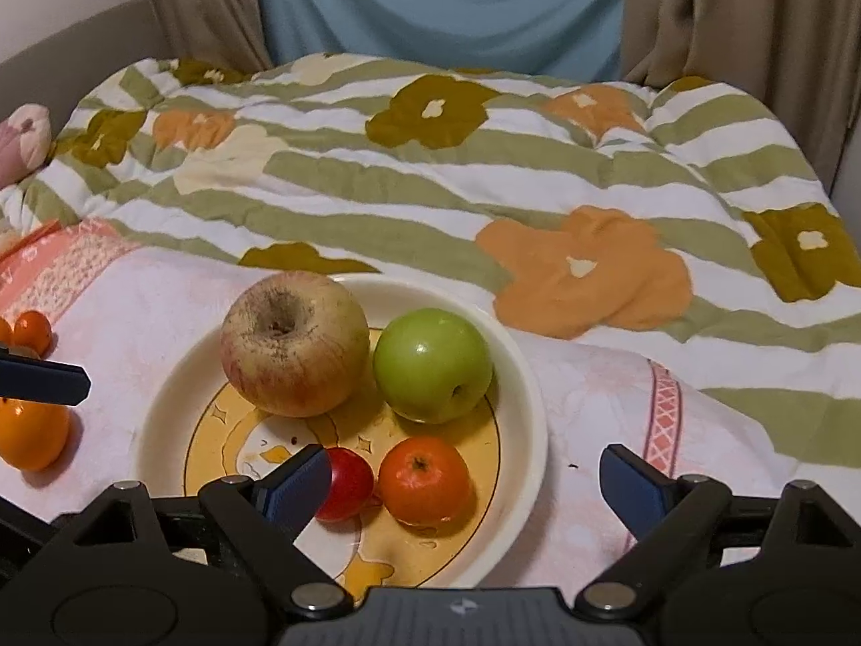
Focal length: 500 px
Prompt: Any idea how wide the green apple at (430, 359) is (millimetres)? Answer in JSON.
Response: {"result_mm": 53}

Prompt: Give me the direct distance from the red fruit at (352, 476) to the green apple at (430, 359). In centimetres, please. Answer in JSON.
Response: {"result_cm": 6.0}

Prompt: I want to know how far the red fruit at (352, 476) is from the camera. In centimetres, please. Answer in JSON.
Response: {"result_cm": 19.8}

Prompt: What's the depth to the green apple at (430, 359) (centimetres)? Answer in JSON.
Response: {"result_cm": 21.5}

